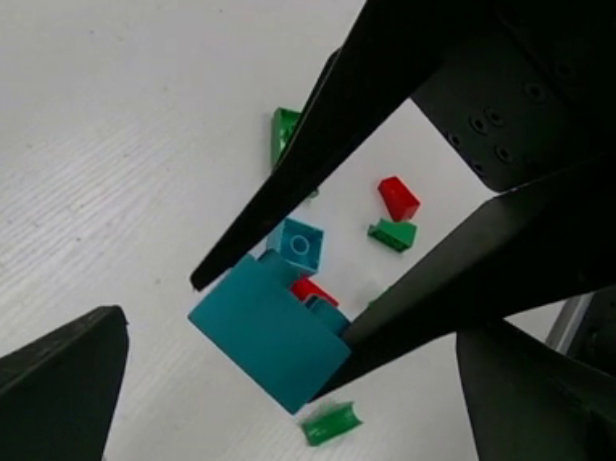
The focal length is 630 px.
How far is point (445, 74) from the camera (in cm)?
15.6
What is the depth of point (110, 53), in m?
0.419
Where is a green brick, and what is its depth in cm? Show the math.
Position in the image: (394, 234)
Edges: (378, 224), (414, 242)
Apparent size = √((414 − 378)² + (242 − 224)²) = 40 px
Real size ≈ 3.1 cm
Depth = focal length × real size ÷ apparent size = 630 × 3.1 ÷ 40 = 48.8 cm
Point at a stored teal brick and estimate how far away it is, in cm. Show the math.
Position in the image: (286, 345)
Edges: (224, 279), (330, 378)
Apparent size = √((330 − 224)² + (378 − 279)²) = 145 px
Real size ≈ 3.2 cm
Depth = focal length × real size ÷ apparent size = 630 × 3.2 ÷ 145 = 13.9 cm
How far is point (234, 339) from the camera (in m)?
0.135
